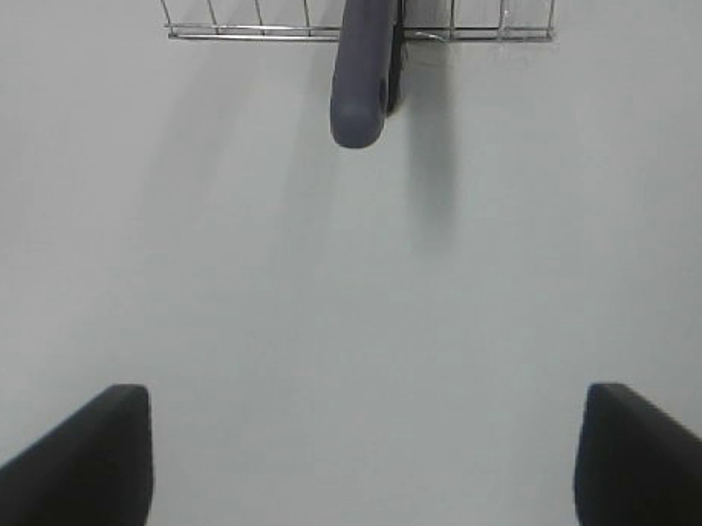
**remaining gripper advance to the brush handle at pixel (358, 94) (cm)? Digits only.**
27.9

